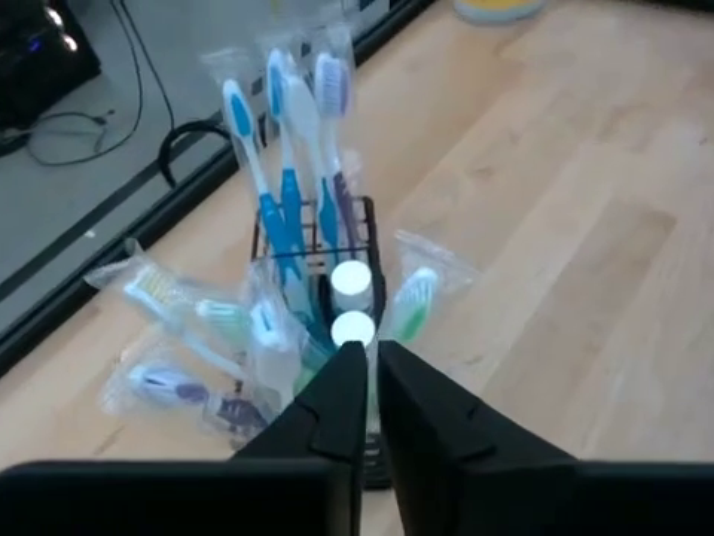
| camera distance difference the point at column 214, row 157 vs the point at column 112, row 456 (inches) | 5.5 |
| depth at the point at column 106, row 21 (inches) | 97.0 |
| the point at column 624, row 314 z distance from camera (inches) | 13.7 |
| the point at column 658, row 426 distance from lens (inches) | 12.0 |
